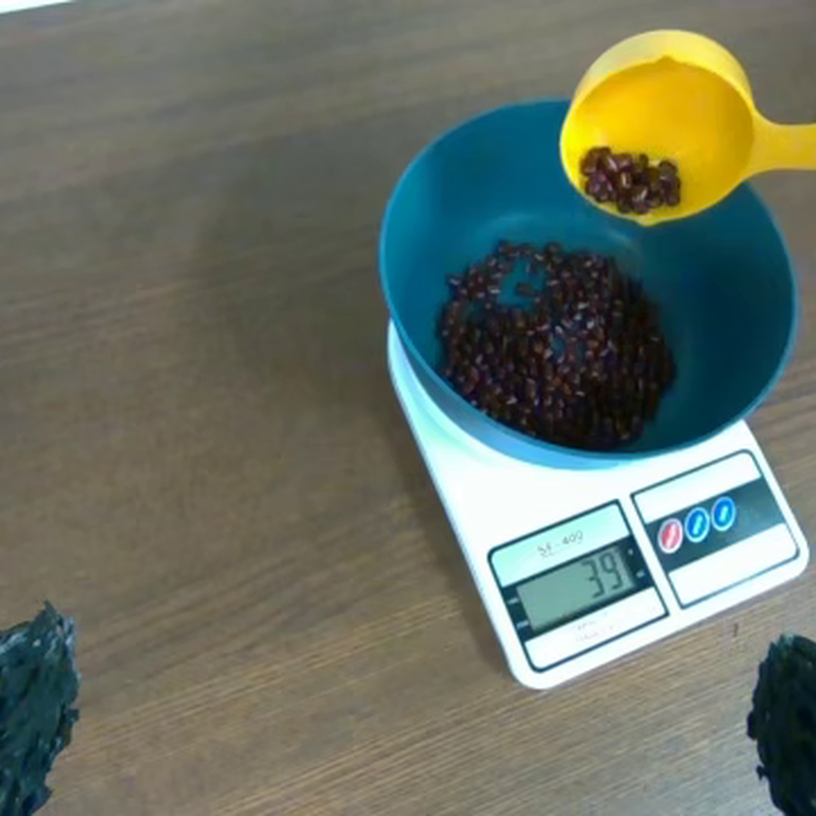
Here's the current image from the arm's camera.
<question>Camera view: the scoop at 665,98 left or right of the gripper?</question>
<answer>right</answer>
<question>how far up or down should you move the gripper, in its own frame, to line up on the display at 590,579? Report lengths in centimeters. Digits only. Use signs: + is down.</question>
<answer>+13.9</answer>
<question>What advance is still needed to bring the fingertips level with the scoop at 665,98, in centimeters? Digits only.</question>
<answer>19.5</answer>
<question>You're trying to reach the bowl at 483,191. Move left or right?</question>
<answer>right</answer>
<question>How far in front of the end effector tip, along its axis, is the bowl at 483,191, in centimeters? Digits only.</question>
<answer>28.9</answer>
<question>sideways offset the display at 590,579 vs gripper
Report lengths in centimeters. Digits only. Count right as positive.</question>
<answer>+7.2</answer>
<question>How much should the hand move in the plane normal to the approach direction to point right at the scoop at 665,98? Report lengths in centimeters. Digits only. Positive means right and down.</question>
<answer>[+8.0, -5.8]</answer>
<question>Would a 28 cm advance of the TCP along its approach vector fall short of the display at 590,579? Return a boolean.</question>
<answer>false</answer>
